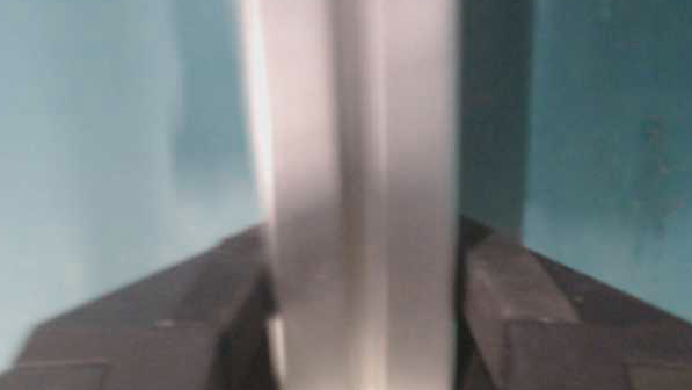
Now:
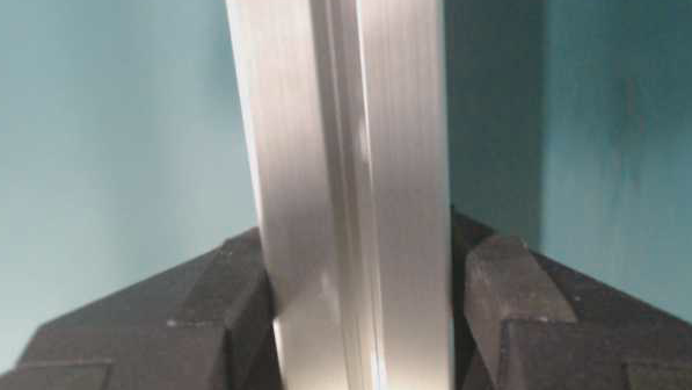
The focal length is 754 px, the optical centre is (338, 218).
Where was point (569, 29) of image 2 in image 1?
[597, 65]
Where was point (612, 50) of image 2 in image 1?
[642, 90]
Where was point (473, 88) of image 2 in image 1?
[488, 127]
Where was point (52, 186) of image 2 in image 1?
[8, 221]
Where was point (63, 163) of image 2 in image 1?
[21, 195]
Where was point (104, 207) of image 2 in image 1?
[67, 246]
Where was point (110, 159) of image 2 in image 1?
[76, 193]
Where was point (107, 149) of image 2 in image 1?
[73, 181]
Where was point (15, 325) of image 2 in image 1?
out of view
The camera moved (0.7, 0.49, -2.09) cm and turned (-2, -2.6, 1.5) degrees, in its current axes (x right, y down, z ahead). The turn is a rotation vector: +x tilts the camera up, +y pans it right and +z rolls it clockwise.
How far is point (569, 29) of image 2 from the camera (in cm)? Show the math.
In image 1: (597, 65)
Lens distortion: small
Corrected for the turn = (597, 65) rotated by (2, 2.6, -1.5) degrees = (634, 27)
Shift in x = 634 - 569 = 65 px
Pixels from centre = 634 - 338 = 296 px
Depth = (focal length * move right - pixels from centre * move ahead) / shift = (754 * 0.7 - 296 * (-2.09)) / 65 = (527.8 - (-618.64)) / 65 = 1146.44 / 65 = 17.6 cm
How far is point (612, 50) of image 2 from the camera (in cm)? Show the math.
In image 1: (642, 90)
Lens distortion: small
Corrected for the turn = (642, 90) rotated by (2, 2.6, -1.5) degrees = (681, 51)
Shift in x = 681 - 612 = 69 px
Pixels from centre = 681 - 338 = 343 px
Depth = (focal length * move right - pixels from centre * move ahead) / shift = (754 * 0.7 - 343 * (-2.09)) / 69 = (527.8 - (-716.87)) / 69 = 1244.67 / 69 = 18.0 cm
